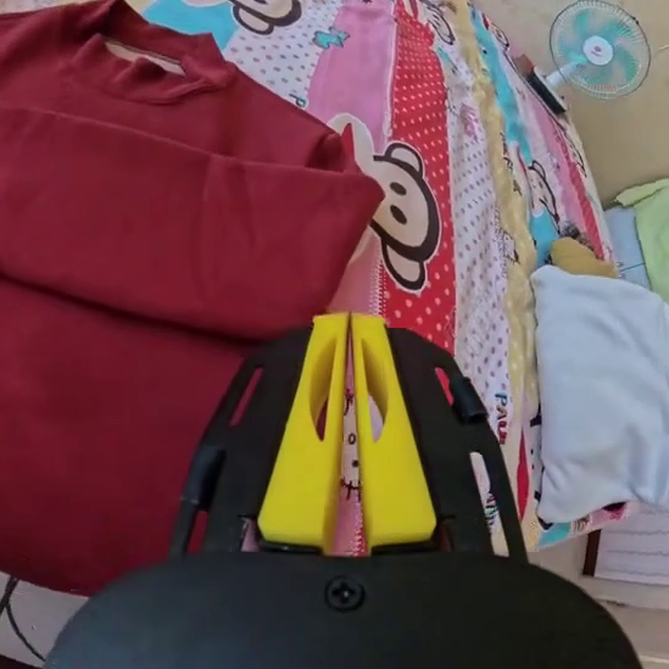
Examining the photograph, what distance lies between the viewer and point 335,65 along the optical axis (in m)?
0.361

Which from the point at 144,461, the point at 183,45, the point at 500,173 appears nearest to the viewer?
the point at 144,461

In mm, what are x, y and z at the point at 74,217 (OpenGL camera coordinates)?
(-167, 74, -175)

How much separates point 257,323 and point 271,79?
0.281 meters

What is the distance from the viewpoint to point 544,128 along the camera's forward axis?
2.479 ft

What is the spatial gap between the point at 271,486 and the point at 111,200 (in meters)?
0.220

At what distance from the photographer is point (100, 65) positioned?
0.645ft

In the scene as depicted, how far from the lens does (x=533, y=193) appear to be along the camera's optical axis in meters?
0.569

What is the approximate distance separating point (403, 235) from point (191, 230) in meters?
0.216

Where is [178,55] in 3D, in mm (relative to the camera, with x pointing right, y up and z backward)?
(-149, 261, -238)

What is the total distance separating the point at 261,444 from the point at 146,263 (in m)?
0.174

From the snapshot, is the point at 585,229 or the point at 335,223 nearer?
the point at 335,223

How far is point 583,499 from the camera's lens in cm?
33.8

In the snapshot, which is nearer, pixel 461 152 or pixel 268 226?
pixel 268 226

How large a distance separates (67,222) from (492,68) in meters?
1.018

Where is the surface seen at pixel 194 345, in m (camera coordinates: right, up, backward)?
(-0.089, -0.007, -0.208)

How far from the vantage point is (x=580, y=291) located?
36.4 cm

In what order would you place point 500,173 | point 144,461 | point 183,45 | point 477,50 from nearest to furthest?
point 144,461 < point 183,45 < point 500,173 < point 477,50

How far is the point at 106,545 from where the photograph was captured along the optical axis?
149 mm

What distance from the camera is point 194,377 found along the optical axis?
20.3 centimetres

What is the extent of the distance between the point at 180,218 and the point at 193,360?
0.097 meters

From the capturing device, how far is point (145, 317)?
0.638ft

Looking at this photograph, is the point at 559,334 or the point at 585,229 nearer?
the point at 559,334
